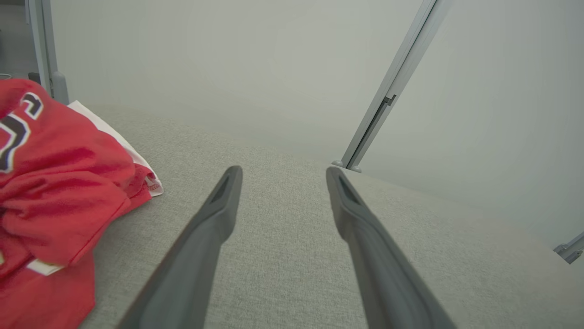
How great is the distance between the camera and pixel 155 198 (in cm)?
24.7

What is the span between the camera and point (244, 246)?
0.231m

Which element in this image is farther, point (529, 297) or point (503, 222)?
point (503, 222)

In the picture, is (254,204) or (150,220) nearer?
(150,220)

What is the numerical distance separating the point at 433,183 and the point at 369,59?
0.501 meters

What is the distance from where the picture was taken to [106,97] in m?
0.732

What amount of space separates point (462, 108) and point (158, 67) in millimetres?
930

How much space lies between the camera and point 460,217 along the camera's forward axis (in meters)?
0.438

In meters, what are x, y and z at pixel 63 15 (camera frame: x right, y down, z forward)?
(-0.669, -0.424, 0.613)

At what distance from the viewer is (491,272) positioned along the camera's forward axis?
31.6 centimetres

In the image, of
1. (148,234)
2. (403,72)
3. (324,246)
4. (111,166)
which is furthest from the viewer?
(403,72)

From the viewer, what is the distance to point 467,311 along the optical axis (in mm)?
246

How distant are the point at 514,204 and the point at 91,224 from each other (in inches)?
46.84

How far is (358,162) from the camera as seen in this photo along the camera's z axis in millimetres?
784

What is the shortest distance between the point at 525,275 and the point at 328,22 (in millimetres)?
661

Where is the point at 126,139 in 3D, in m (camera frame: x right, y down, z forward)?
(-0.242, -0.028, 0.325)

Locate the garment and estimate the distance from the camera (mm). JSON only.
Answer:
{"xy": [54, 183], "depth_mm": 138}

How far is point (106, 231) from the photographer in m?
0.198
